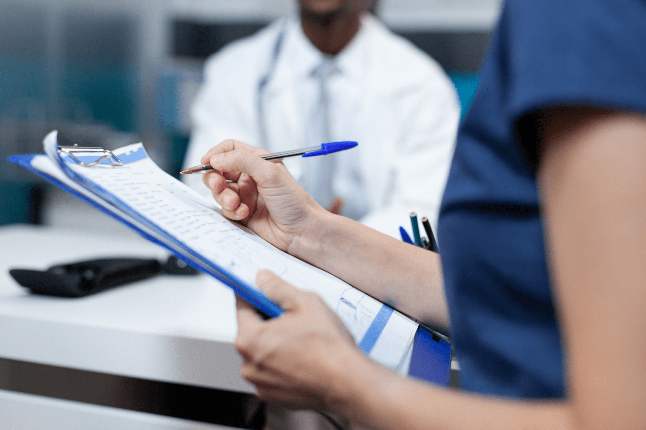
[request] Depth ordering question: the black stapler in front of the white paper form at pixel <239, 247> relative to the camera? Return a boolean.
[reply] False
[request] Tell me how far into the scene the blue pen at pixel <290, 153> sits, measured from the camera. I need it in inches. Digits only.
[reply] 25.3
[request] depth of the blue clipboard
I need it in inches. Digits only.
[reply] 22.9
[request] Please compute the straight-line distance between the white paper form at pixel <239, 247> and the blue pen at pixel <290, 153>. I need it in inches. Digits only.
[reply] 4.2
